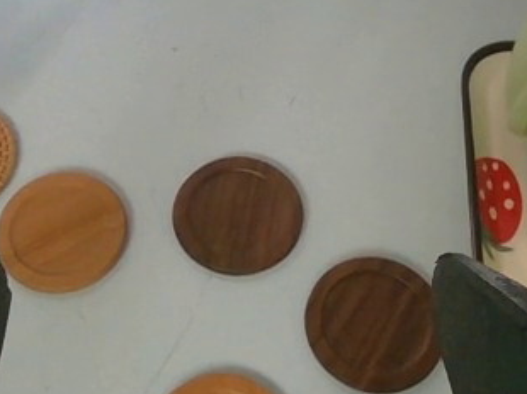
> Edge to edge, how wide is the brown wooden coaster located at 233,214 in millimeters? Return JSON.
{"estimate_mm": 89}
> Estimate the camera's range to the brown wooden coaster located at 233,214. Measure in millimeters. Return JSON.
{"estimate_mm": 508}
